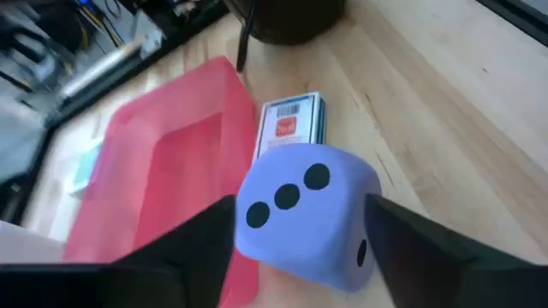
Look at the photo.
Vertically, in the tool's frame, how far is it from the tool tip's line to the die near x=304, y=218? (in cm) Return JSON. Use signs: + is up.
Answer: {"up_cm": -2.9}
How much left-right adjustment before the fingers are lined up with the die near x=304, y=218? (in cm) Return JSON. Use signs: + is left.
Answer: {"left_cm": -0.5}
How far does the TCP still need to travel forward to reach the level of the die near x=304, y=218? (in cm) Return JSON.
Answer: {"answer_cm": 3.6}
